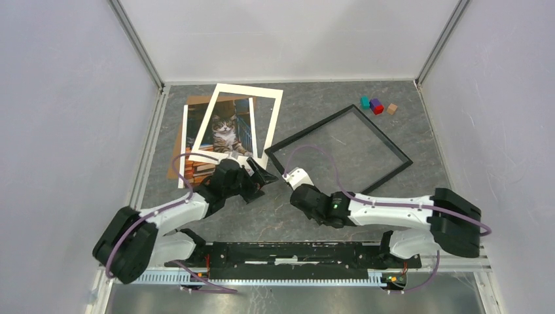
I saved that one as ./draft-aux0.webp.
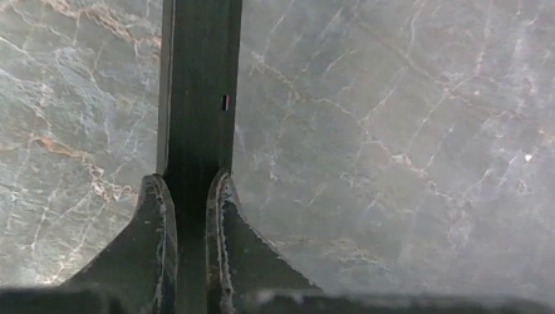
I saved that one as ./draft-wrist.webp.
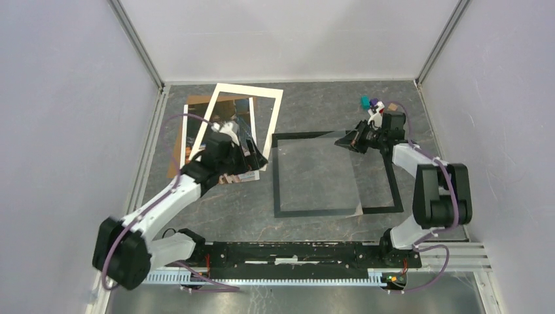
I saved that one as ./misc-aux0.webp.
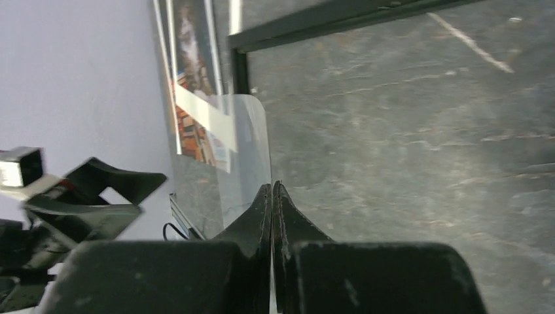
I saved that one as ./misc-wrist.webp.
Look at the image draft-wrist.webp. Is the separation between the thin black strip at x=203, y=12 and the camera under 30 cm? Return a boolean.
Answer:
true
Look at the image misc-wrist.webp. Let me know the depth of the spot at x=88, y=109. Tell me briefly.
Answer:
The camera is 73.3 cm from the spot at x=88, y=109.
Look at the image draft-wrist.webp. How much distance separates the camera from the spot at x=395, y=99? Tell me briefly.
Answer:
21.0 cm or so.
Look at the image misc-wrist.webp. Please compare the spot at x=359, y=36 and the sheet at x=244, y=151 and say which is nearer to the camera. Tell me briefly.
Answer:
The spot at x=359, y=36 is the nearer one.
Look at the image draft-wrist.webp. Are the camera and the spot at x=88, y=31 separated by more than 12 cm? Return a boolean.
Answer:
true
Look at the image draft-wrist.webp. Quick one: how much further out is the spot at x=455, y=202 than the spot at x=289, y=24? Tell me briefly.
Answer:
Something like 3.6 cm.
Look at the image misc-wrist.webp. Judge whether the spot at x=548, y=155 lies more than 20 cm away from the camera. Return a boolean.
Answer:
false
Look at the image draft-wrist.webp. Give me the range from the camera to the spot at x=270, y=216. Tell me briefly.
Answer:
Approximately 20.6 cm.
